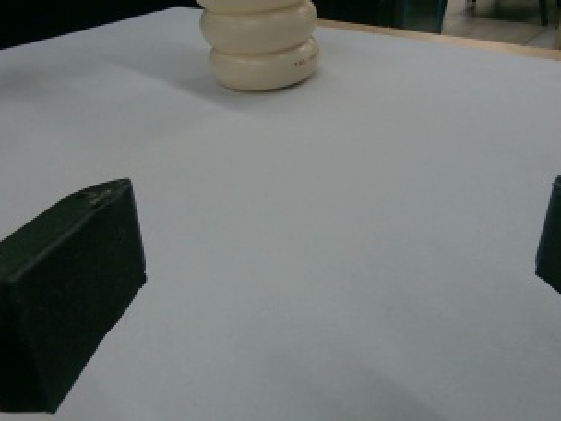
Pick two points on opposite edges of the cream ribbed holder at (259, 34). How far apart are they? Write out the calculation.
Real size ≈ 9.2 cm
Opposite edges: (203, 35), (312, 35)
Apparent size = 312 - 203 = 109 px
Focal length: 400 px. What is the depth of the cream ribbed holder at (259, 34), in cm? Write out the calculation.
Distance = focal length · real size / apparent size = 400 · 9.2 / 109 = 33.8 cm
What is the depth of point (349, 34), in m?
0.490
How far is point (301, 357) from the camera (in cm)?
14.7
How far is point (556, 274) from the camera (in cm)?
8.9
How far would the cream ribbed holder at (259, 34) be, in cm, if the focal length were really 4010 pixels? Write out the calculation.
Distance = focal length · real size / apparent size = 4010 · 9.2 / 109 = 338.5 cm
